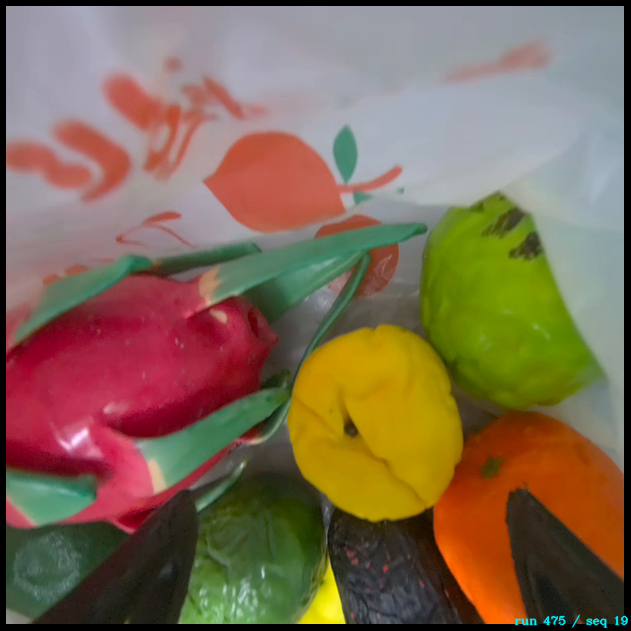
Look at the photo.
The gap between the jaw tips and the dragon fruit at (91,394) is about 3.3 inches.
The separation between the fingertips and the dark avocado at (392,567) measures 2.3 inches.
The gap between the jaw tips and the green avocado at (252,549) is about 2.7 inches.
